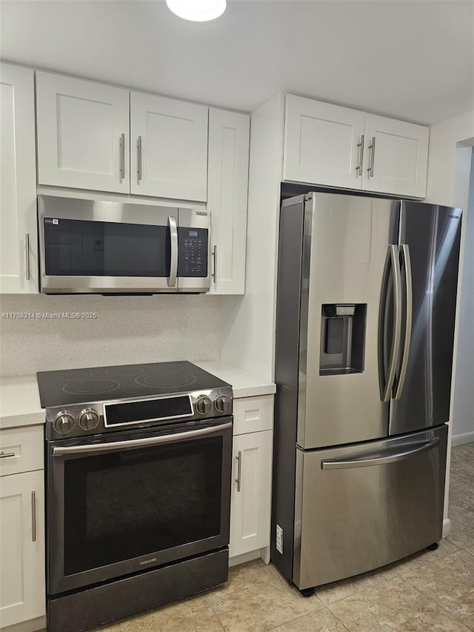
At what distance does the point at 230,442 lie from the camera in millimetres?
2146

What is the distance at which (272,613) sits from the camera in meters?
2.03

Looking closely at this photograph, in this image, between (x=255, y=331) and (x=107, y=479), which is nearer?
(x=107, y=479)

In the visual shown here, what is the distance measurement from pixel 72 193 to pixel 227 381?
1153 mm

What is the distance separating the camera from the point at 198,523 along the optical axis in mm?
2111

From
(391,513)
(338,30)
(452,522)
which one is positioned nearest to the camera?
(338,30)

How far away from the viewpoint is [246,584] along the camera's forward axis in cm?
222

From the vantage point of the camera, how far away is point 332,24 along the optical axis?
1585mm

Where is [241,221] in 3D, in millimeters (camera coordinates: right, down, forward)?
(22, -511, 2486)

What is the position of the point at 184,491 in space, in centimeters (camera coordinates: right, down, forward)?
(-24, 79, 206)

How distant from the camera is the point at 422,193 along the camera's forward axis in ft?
8.55

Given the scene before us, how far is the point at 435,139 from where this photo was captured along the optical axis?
101 inches

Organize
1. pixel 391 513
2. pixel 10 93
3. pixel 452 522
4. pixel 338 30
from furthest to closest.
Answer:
1. pixel 452 522
2. pixel 391 513
3. pixel 10 93
4. pixel 338 30

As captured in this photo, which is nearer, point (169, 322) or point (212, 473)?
point (212, 473)

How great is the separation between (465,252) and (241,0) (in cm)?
317

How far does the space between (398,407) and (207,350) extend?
1.16 metres

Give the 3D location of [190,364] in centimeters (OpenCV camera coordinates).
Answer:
(-27, 28, 264)

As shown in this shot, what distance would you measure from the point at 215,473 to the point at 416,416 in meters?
1.05

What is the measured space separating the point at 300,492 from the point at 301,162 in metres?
1.57

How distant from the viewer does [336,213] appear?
6.67 feet

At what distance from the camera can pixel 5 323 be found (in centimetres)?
227

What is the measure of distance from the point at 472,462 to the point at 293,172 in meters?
2.92

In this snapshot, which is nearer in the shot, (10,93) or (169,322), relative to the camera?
(10,93)
